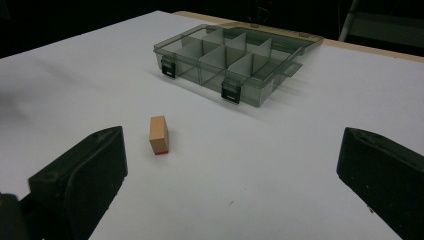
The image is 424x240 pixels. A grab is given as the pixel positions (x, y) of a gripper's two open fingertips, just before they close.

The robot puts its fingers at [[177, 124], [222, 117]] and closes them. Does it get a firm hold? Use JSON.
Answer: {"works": false, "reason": "misses"}

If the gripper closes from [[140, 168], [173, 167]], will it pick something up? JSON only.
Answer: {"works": false, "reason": "misses"}

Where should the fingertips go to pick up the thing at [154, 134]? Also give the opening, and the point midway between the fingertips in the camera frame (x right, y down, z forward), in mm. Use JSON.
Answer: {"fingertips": [[143, 142], [177, 137]], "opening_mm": 38, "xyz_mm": [-56, 22, 240]}

